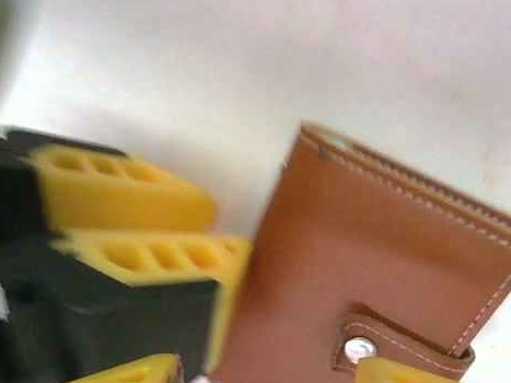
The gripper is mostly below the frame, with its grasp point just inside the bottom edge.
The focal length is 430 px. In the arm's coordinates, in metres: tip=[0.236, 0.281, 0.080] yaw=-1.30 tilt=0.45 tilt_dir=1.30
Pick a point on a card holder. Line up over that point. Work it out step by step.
Card holder: pixel (375, 255)
Where the gripper would land: (329, 291)
Offset right in the image ~ 0.014 m
Offset up in the image ~ 0.015 m
Image right, in the arm's axes = (cos(yaw), sin(yaw)) = (cos(-1.30), sin(-1.30)) = (0.267, -0.964)
Image up, in the arm's axes = (-sin(yaw), cos(yaw)) = (0.964, 0.267)
Move = offset right * image right + offset up * image up = 0.014 * (0.267, -0.964) + 0.015 * (0.964, 0.267) = (0.018, -0.009) m
Target = tip + move = (0.236, 0.281) + (0.018, -0.009) = (0.254, 0.272) m
Distance to move = sqrt(0.018**2 + (-0.009)**2) = 0.02012 m
Lined up before moving (within 0.02 m)? 0.02012 >= 0.02, so no
